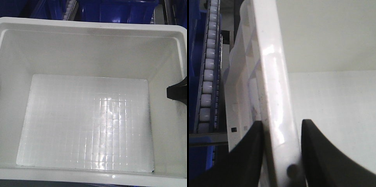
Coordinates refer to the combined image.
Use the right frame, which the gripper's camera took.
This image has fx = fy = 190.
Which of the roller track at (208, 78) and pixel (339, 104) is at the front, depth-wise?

pixel (339, 104)

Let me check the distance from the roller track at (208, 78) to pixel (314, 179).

18.3in

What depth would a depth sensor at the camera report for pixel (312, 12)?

8.5in

